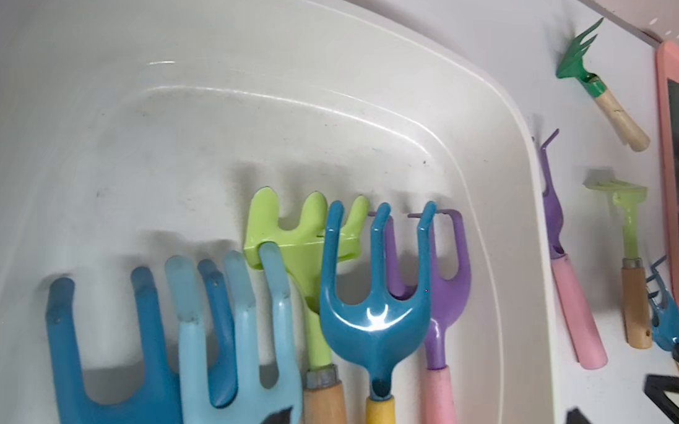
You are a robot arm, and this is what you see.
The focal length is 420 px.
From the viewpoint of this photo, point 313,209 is twenty-five centimetres away.
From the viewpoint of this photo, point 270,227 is twenty-six centimetres away.
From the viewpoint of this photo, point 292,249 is twenty-seven centimetres away.
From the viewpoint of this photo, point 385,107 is thirty centimetres away.
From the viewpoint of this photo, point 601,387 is thirty-seven centimetres away.
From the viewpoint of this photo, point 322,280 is twenty-five centimetres away.
